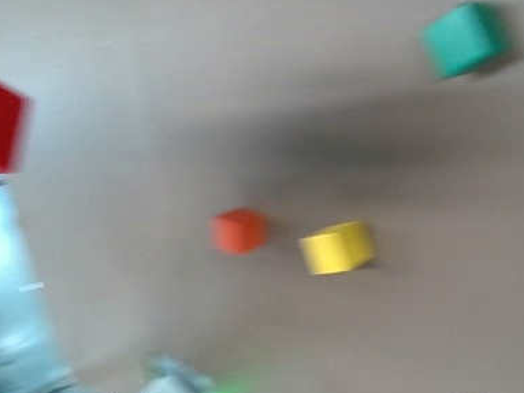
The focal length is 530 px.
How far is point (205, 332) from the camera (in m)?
0.990
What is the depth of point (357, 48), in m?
0.590
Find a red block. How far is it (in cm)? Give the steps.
Position in the image: (237, 229)
Opposite edges: (212, 231), (266, 231)
Apparent span = 266 - 212 = 54 px
Actual span ≈ 7.8 cm
Depth = focal length · actual span / apparent span = 530 · 7.8 / 54 = 76.6 cm
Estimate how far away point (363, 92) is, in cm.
60.3
